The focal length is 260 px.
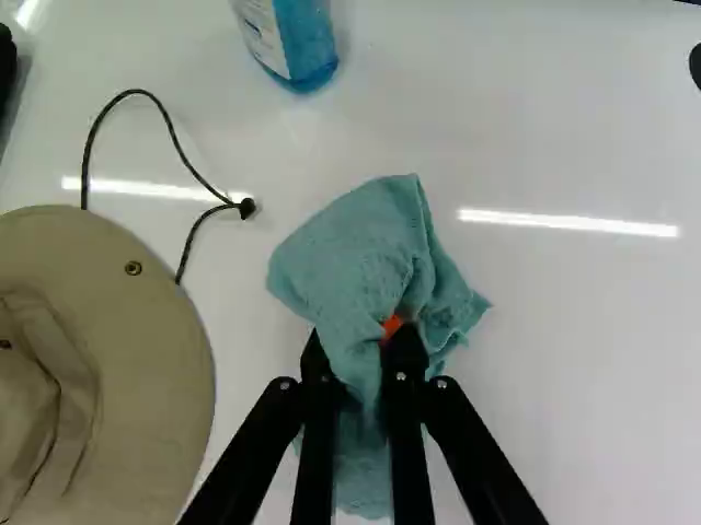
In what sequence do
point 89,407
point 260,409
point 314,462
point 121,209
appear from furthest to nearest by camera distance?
point 121,209 > point 89,407 > point 260,409 > point 314,462

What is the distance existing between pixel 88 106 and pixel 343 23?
0.883ft

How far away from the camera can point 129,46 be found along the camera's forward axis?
0.857 feet

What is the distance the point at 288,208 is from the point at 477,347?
19.7 centimetres

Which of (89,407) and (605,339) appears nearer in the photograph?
(89,407)

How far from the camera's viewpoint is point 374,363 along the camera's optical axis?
0.11 metres

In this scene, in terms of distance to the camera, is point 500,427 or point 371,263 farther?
point 500,427

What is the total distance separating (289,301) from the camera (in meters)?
0.12

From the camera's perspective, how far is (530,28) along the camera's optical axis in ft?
0.84

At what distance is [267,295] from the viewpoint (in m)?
0.22

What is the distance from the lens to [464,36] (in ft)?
0.84

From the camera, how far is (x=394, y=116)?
0.24 m

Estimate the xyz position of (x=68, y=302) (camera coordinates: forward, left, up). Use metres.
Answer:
(0.209, 0.238, -0.025)

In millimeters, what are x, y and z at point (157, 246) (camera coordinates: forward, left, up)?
(230, 178, 23)

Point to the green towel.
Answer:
(355, 257)

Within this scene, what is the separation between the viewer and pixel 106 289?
0.22 m

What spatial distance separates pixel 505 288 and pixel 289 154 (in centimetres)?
22.3

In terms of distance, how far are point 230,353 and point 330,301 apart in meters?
0.15
